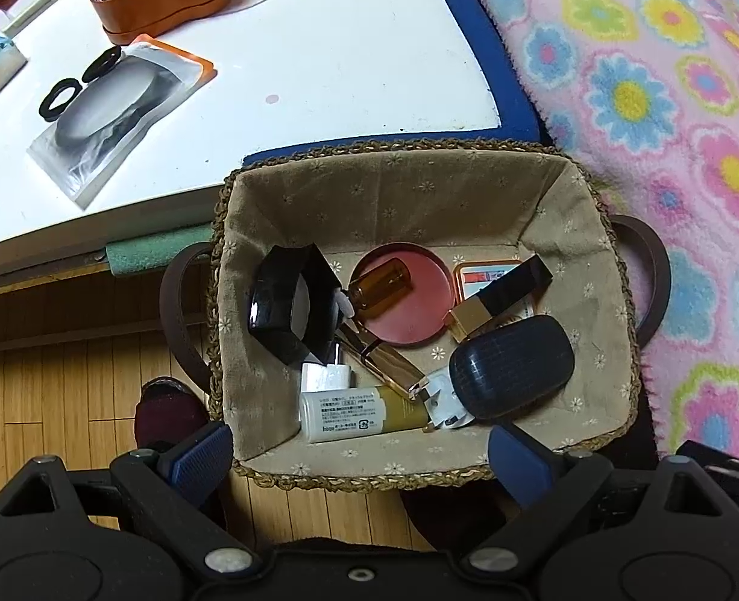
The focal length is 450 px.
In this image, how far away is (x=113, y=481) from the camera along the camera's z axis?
0.082 meters

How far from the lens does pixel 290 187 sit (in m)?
0.274

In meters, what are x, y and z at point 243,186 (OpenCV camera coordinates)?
(-0.076, -0.070, 0.260)

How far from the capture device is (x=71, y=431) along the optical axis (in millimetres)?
521

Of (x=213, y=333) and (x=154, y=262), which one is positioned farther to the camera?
(x=154, y=262)

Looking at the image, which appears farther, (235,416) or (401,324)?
(401,324)

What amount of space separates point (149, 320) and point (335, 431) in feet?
1.345

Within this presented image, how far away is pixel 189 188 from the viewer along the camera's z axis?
29.9cm

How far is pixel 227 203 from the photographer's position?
0.254 meters

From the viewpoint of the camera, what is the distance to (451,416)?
10.46 inches

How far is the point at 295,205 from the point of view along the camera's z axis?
0.288m

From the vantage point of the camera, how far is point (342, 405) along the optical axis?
0.264m

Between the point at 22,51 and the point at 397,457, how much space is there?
64.0 cm

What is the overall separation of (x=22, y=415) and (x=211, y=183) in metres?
0.542

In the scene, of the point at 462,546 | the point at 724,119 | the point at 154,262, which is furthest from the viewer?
the point at 462,546

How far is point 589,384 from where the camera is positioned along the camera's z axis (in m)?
0.251

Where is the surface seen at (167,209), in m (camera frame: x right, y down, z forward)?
(-0.153, -0.070, 0.312)

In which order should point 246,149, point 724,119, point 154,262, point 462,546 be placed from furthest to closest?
point 462,546 > point 154,262 > point 246,149 > point 724,119

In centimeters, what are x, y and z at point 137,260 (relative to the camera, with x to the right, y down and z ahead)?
(-19.2, -3.5, 33.8)

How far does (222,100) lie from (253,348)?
210mm

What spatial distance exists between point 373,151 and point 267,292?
0.106 meters

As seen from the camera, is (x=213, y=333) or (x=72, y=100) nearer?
(x=213, y=333)

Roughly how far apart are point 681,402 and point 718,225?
0.345ft
